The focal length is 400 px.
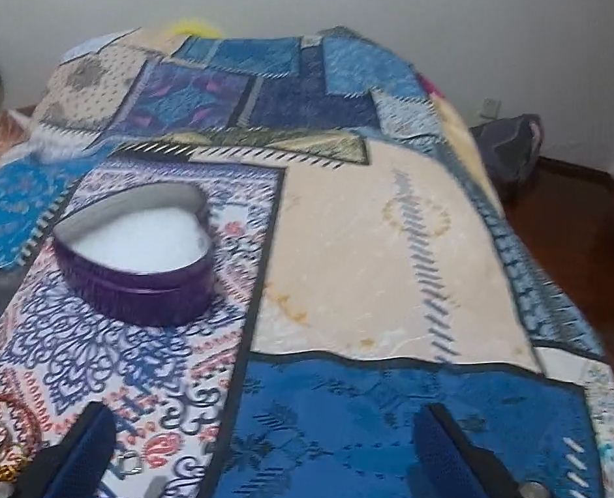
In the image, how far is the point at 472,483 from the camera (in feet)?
0.24

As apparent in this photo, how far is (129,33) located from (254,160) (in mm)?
659

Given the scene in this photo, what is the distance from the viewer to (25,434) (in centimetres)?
13.5

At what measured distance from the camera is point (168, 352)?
0.18 metres

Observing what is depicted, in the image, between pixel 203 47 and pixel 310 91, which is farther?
pixel 203 47

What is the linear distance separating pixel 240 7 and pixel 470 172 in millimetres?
1182

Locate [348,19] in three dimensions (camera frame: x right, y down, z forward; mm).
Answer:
(176, -862, 1330)

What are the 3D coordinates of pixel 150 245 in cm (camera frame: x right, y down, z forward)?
(-8.7, -0.3, 21.3)

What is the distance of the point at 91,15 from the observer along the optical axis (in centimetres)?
122.1

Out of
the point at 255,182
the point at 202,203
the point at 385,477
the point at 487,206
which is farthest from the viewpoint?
the point at 487,206

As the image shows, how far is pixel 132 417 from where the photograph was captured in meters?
0.15

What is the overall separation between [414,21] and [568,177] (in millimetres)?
1090

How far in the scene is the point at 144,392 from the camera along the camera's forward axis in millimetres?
159

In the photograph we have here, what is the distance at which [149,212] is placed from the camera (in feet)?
0.81

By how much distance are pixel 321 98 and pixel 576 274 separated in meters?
1.13

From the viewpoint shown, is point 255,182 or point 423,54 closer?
point 255,182

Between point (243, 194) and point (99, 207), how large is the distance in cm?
11.2

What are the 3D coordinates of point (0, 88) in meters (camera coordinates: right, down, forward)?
(-1.337, -0.792, 1.335)

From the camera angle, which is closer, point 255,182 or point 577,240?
point 255,182

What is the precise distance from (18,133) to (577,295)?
1753 millimetres

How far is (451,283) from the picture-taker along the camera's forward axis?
24.6 cm

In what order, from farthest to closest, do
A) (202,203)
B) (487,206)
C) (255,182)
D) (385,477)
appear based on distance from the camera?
(487,206), (255,182), (202,203), (385,477)

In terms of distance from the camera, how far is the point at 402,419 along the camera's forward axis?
0.509 ft
